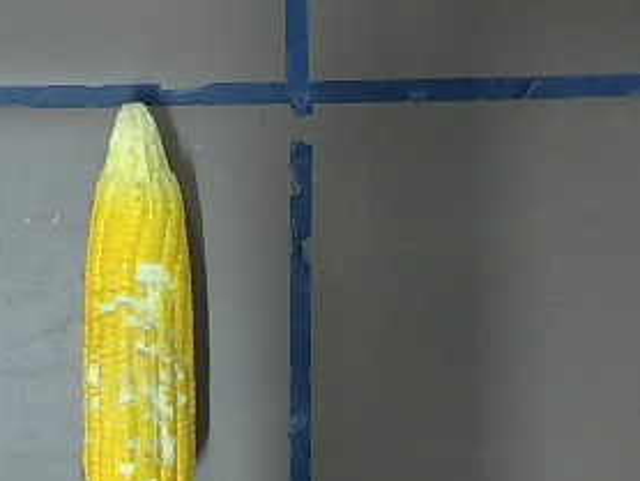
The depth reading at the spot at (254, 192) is 491 mm.
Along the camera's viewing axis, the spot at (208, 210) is 490 mm out.
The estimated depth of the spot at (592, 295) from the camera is 516 mm.
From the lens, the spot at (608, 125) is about 502 mm away.
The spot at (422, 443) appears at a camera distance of 520 mm.
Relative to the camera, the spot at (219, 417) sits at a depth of 508 mm.
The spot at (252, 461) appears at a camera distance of 514 mm.
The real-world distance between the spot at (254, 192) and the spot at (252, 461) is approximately 131 mm.
